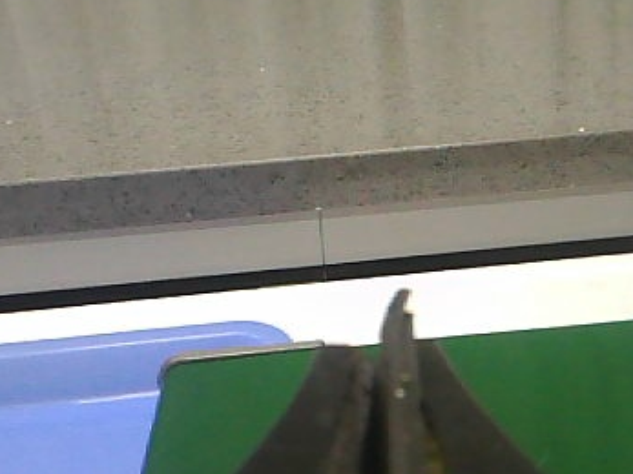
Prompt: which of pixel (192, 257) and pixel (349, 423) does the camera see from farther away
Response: Pixel (192, 257) is further away.

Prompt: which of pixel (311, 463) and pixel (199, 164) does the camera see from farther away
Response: Pixel (199, 164) is further away.

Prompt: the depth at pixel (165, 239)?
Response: The depth is 23.8 inches.

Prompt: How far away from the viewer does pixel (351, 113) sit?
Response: Close to 25.2 inches.

